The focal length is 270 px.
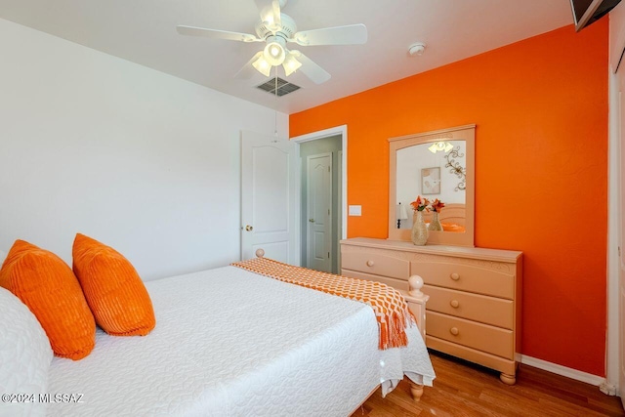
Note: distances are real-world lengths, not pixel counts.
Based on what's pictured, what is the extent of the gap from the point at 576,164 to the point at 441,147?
0.91 m

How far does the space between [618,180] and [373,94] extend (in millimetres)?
2064

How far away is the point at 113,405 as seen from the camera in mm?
707

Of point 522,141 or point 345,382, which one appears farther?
point 522,141

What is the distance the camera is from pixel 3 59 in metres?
1.88

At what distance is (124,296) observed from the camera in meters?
1.06

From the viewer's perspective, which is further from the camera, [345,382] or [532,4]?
[532,4]

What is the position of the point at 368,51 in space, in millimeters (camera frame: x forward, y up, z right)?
(2244, 1287, 459)

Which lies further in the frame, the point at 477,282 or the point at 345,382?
the point at 477,282

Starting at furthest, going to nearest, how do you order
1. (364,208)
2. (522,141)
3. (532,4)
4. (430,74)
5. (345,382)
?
(364,208)
(430,74)
(522,141)
(532,4)
(345,382)

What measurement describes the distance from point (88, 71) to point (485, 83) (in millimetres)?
3252

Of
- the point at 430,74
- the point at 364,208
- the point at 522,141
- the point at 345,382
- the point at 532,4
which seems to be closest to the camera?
the point at 345,382

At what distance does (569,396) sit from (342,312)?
5.58 feet

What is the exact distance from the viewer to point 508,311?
6.09 feet

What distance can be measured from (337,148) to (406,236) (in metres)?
2.31

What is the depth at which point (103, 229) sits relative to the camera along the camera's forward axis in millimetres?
2271

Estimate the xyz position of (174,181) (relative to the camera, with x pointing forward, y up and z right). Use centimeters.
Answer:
(271, 27, -137)

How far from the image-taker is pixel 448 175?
245 cm

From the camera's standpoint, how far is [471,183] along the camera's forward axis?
7.65ft

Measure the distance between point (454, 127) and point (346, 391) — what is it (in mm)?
2240

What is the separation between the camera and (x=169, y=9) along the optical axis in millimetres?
1787

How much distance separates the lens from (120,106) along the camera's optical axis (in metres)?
2.38

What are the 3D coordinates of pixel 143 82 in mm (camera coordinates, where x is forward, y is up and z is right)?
(2506, 1151, -1548)
